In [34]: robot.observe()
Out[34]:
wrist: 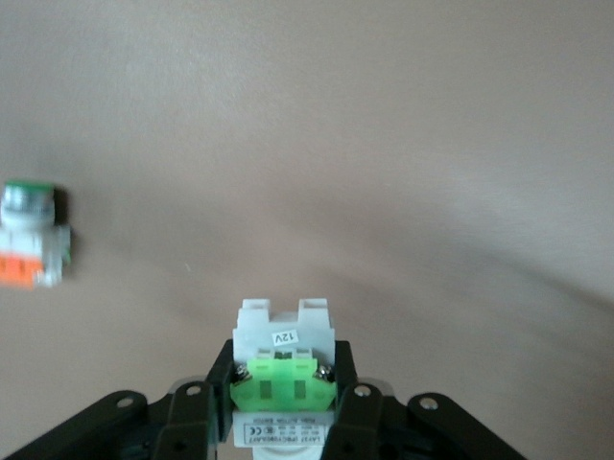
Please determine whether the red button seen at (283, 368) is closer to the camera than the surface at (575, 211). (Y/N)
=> Y
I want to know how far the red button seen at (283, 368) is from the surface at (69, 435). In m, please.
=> approximately 0.06 m
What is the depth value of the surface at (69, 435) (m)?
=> approximately 0.09 m
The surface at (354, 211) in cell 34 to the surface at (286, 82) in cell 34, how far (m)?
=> approximately 0.09 m
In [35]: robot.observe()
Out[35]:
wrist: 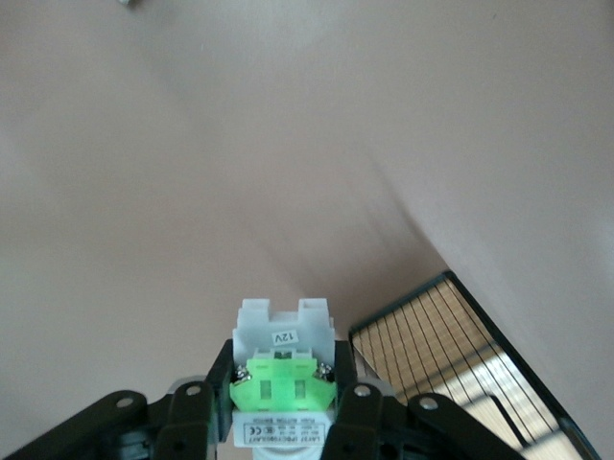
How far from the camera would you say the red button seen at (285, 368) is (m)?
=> approximately 0.13 m
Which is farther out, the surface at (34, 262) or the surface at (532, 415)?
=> the surface at (34, 262)
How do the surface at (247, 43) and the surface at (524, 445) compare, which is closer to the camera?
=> the surface at (524, 445)
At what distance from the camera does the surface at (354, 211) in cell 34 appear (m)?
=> approximately 0.25 m
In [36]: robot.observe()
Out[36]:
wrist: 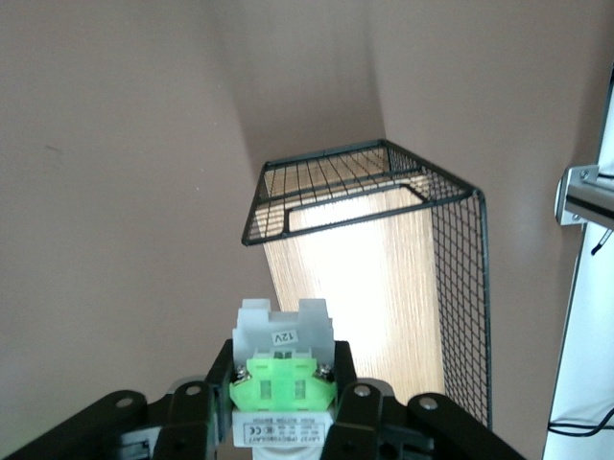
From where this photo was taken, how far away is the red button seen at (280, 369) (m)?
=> approximately 0.13 m
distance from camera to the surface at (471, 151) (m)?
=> approximately 0.48 m
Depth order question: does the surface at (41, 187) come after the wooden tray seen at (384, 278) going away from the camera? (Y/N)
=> Y
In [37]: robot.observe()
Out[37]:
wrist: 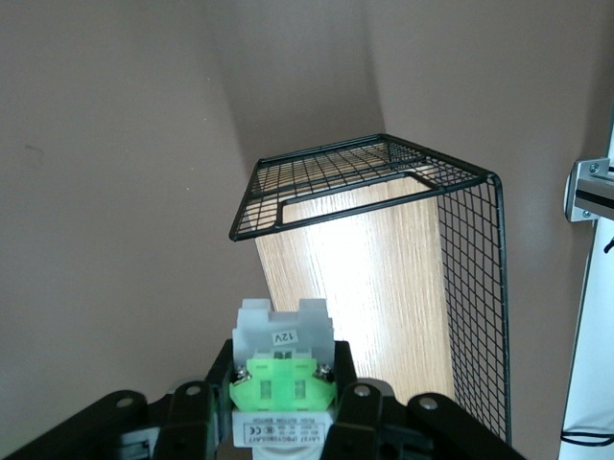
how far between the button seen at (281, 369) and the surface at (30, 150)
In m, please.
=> approximately 0.45 m
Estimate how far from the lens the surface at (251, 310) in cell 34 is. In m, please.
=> approximately 0.14 m
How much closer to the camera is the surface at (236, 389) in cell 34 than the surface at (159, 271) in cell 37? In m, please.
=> 0.35 m
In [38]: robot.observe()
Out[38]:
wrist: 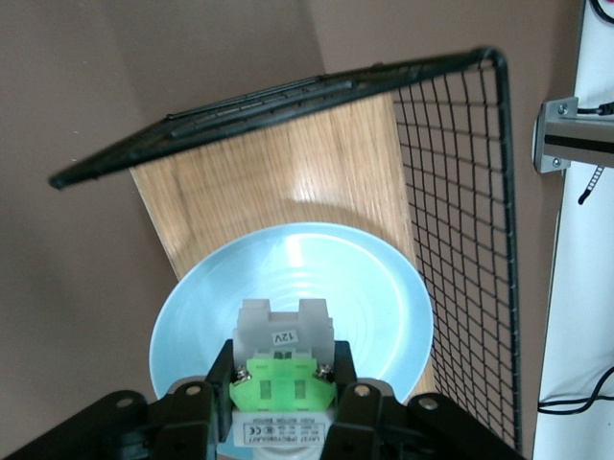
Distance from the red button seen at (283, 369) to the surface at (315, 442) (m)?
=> approximately 0.03 m
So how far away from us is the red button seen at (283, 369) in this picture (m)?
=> approximately 0.13 m
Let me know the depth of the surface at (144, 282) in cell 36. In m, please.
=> approximately 0.52 m
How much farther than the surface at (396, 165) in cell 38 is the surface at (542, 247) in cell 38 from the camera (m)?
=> approximately 0.25 m
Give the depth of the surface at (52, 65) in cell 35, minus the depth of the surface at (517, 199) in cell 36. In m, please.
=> -0.09 m
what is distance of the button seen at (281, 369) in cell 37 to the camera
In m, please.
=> approximately 0.13 m
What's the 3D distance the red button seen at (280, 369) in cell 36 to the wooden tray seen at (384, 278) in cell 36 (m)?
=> approximately 0.23 m
